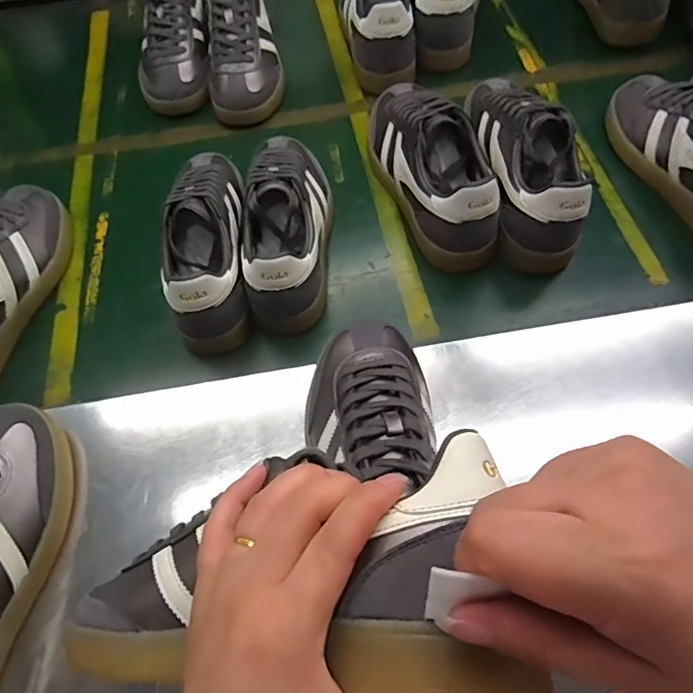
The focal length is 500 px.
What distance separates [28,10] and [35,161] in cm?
43.6

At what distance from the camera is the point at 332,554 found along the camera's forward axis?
0.609 ft

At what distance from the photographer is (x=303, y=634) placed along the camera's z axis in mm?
177

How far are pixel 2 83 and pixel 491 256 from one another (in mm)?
934

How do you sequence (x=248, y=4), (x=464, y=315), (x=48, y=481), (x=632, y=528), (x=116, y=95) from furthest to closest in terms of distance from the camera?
(x=116, y=95), (x=248, y=4), (x=464, y=315), (x=48, y=481), (x=632, y=528)

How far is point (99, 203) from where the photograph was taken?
1.916 feet

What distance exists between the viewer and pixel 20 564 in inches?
12.97

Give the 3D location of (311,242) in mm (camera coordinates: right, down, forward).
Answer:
(-33, -96, 456)

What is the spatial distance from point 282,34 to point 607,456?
41.60 inches

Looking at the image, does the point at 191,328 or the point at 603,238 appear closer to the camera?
the point at 191,328

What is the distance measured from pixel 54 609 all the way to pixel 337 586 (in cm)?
29.5

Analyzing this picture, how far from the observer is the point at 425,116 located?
490 mm

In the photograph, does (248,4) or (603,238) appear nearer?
(603,238)

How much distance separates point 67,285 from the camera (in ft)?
1.716

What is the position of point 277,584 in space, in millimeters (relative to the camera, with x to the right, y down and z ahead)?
(-26, 90, 187)

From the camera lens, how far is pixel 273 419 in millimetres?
410

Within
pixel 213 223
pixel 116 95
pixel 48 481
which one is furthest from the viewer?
pixel 116 95

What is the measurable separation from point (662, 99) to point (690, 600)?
0.586m

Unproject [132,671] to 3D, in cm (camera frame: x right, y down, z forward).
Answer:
(-10.4, 15.8, 23.6)

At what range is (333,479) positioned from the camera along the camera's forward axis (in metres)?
0.215

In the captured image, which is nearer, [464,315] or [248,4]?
[464,315]

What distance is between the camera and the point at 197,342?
1.529ft

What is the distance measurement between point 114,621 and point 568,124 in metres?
0.518
